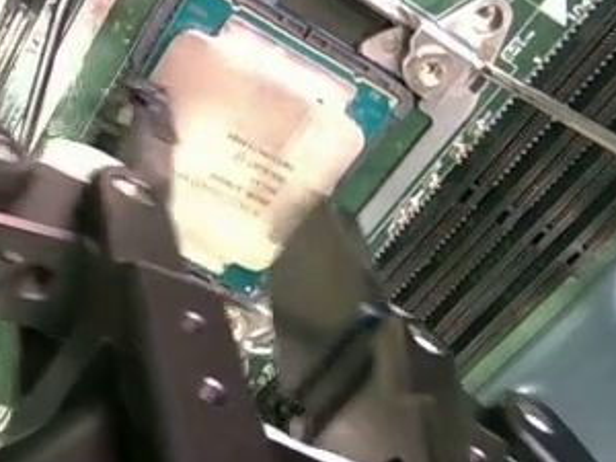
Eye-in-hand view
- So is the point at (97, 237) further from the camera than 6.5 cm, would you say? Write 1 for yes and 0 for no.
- 1
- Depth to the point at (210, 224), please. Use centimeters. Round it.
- 17 cm
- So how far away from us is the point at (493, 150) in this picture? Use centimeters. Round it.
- 17 cm
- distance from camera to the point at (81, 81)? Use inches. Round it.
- 6 in
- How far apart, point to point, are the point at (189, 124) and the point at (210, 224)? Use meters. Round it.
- 0.02 m
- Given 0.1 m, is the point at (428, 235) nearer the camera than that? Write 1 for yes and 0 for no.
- 0
